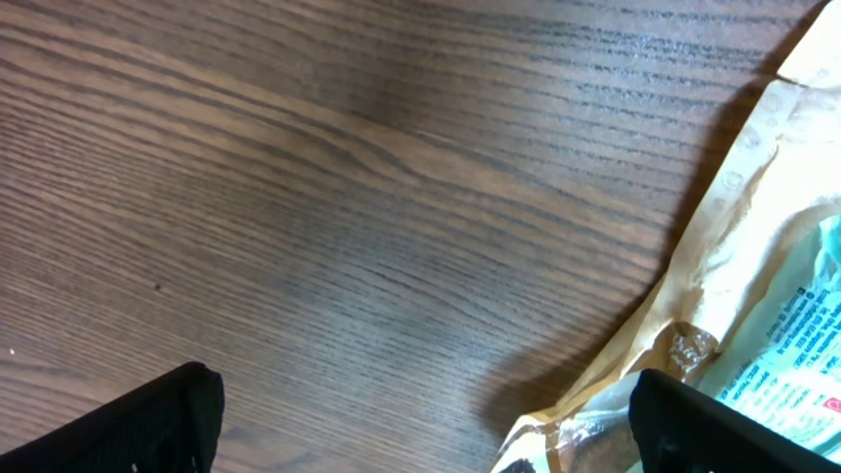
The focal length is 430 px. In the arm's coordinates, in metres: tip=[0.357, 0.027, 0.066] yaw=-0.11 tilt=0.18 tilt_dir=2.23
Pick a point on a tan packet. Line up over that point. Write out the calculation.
Tan packet: pixel (772, 195)
Going straight down, the gripper lands at: (443, 264)
Error right in the image ~ 0.095 m
Error up in the image ~ 0.037 m
Image right, in the arm's axes = (cos(yaw), sin(yaw)) = (cos(-0.11), sin(-0.11)) = (0.994, -0.110)
Image up, in the arm's axes = (-sin(yaw), cos(yaw)) = (0.110, 0.994)
Move = error right * image right + error up * image up = 0.095 * (0.994, -0.110) + 0.037 * (0.110, 0.994) = (0.099, 0.026) m
New position = tip + move = (0.357, 0.027) + (0.099, 0.026) = (0.456, 0.053) m
Distance to move = sqrt(0.099**2 + 0.026**2) = 0.102 m
Lined up before the move (within 0.02 m)? 0.102 >= 0.02, so no
